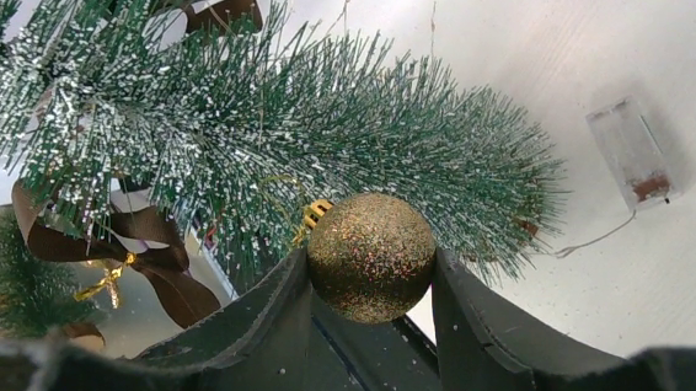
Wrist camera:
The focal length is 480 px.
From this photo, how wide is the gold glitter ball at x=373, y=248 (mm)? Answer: about 36 mm
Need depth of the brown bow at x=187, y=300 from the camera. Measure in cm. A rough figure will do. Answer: about 22 cm
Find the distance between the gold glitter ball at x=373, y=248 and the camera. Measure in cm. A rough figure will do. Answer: about 13 cm
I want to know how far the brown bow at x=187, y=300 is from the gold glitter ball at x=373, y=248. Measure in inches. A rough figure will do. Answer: about 5 in
